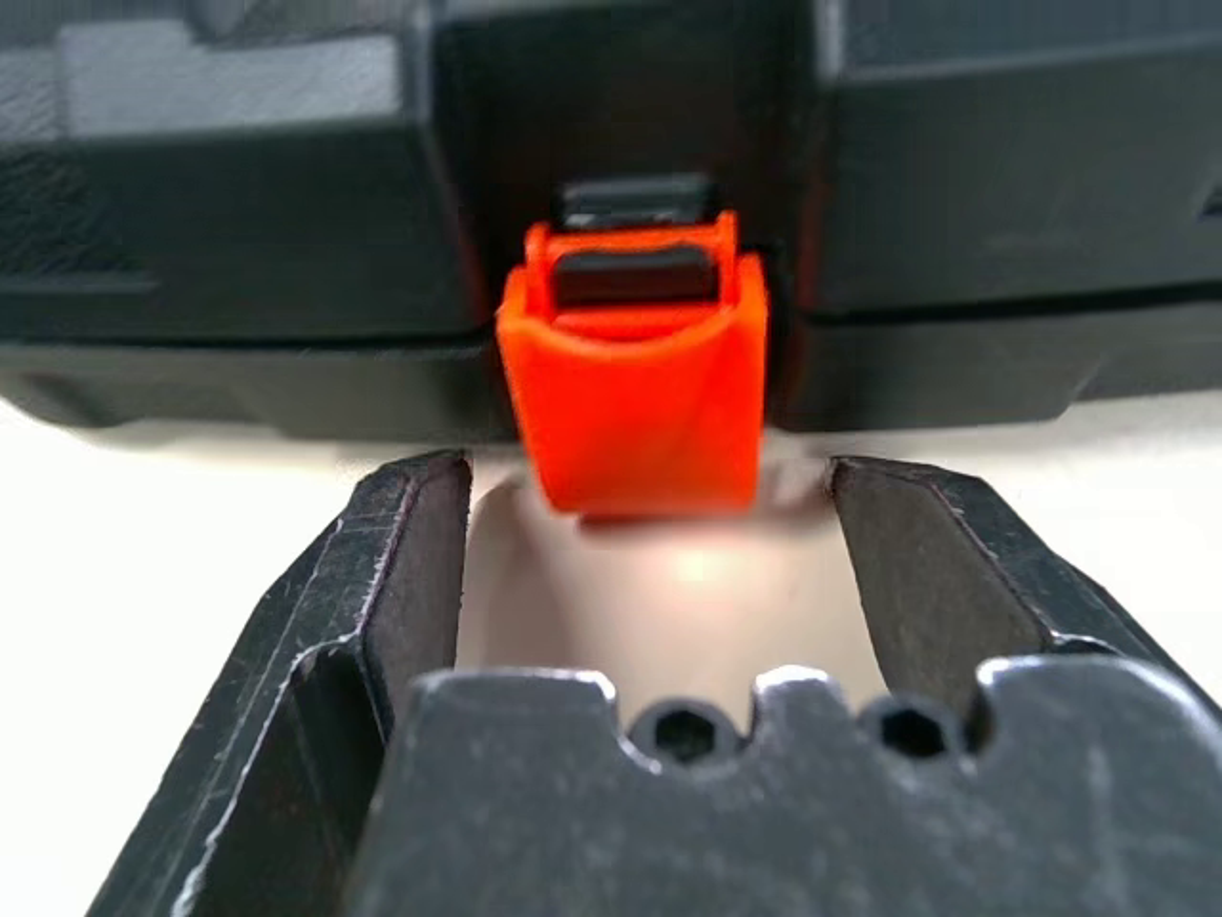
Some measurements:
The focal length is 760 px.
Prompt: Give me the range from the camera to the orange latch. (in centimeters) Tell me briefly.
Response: Somewhere near 8.1 cm.

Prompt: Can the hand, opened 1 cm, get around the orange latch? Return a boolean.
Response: False

